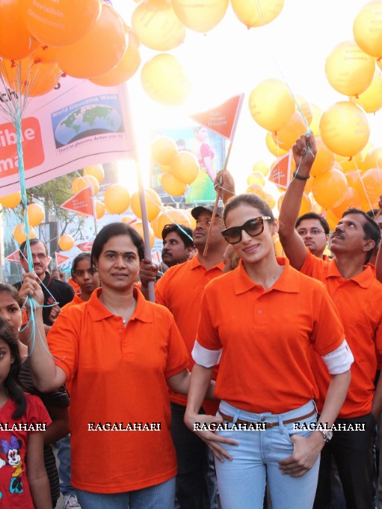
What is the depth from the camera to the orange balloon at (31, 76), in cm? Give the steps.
Opposite edges: (1, 72), (61, 72)
True size across the view ≈ 35.8 cm
Size in pixels = 61 - 1 = 60 px
Focal length ≈ 560 px
Distance from the camera = focal length · true size / size in pixels = 560 · 35.8 / 60 = 334.1 cm
